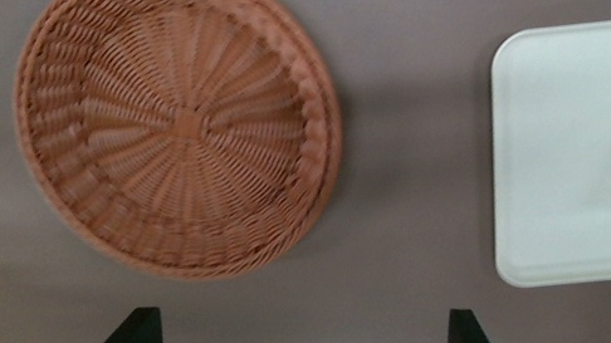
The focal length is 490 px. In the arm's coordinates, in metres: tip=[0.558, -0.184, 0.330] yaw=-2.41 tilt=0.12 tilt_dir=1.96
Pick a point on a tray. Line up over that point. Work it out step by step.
Tray: at (581, 91)
Where the gripper would land: (341, 133)
Offset right in the image ≈ 0.226 m
Offset up in the image ≈ 0.029 m
Image right, in the arm's axes = (cos(yaw), sin(yaw)) = (cos(-2.41), sin(-2.41)) = (-0.744, -0.668)
Image up, in the arm's axes = (-sin(yaw), cos(yaw)) = (0.668, -0.744)
Move = offset right × image right + offset up × image up = 0.226 × (-0.744, -0.668) + 0.029 × (0.668, -0.744) = (-0.149, -0.173) m
New position = tip + move = (0.558, -0.184) + (-0.149, -0.173) = (0.409, -0.357) m
Length of the move = √((-0.149)² + (-0.173)²) = 0.228 m
Lined up before moving (within 0.02 m)? 0.228 ≥ 0.02, so no
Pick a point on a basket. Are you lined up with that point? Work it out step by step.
Basket: at (179, 108)
Where the gripper would land: (341, 133)
Offset right in the image ≈ -0.159 m
Offset up in the image ≈ 0.015 m
Image right, in the arm's axes = (cos(yaw), sin(yaw)) = (cos(-2.41), sin(-2.41)) = (-0.744, -0.668)
Image up, in the arm's axes = (-sin(yaw), cos(yaw)) = (0.668, -0.744)
Move = offset right × image right + offset up × image up = -0.159 × (-0.744, -0.668) + 0.015 × (0.668, -0.744) = (0.128, 0.095) m
New position = tip + move = (0.558, -0.184) + (0.128, 0.095) = (0.686, -0.089) m
Length of the move = √(0.128² + 0.095²) = 0.159 m
Lined up (within 0.02 m)? 0.159 ≥ 0.02, so no
